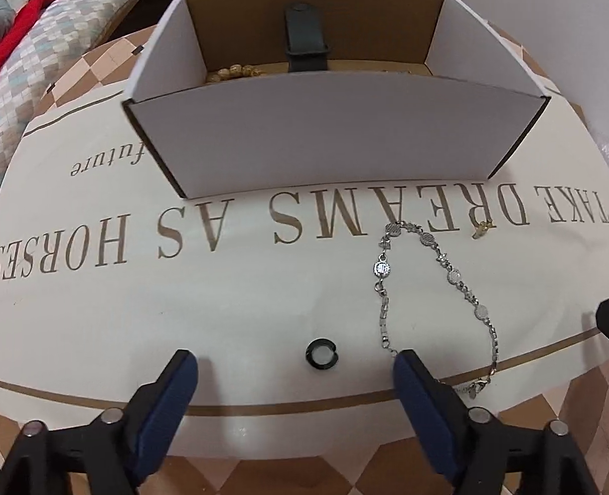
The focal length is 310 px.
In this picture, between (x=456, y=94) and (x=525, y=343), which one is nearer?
(x=456, y=94)

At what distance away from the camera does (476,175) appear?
153 mm

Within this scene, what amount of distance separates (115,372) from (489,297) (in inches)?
7.44

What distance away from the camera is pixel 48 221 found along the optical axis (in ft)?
0.499

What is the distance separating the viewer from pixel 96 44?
37.8cm

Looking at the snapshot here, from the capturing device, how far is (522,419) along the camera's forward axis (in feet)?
0.353

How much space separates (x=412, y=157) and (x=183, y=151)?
0.105m

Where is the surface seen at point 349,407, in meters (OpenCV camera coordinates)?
(0.019, 0.067, 0.115)

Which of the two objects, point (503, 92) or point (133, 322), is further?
point (133, 322)

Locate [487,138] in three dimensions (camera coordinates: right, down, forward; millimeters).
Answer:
(89, -55, 123)

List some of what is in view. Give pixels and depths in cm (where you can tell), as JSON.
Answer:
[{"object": "black watch strap", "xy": [305, 37], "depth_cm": 13.6}, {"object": "silver chain bracelet", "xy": [434, 291]}, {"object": "small gold charm", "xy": [483, 230], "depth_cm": 14.5}, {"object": "white cardboard box", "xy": [332, 131], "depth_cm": 12.0}]

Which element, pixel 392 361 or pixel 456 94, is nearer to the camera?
pixel 456 94

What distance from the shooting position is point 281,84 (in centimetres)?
9.4

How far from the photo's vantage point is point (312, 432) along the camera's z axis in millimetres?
111

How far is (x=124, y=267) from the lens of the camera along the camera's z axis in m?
0.140

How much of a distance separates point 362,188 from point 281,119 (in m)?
0.061

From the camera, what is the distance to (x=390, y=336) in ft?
0.415

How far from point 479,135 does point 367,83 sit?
0.066 metres
